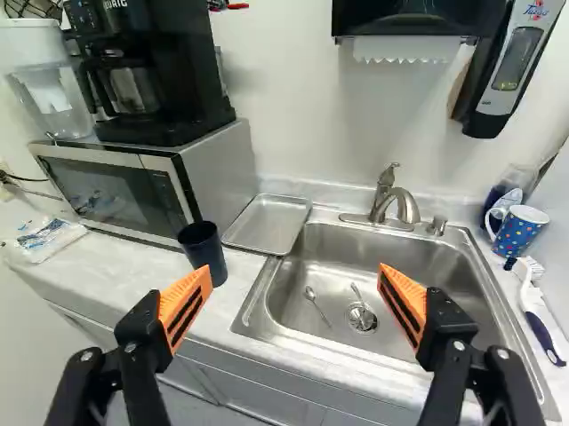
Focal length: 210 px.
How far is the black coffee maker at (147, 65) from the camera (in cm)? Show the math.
Real size ≈ 31.9 cm
Endpoints: (80, 83), (214, 49)
Apparent size = √((214 − 80)² + (83 − 49)²) = 138 px
Depth = focal length × real size / apparent size = 210 × 31.9 / 138 = 48.5 cm
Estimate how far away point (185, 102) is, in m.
0.534
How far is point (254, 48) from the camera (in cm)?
65.1
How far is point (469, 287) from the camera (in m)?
0.593
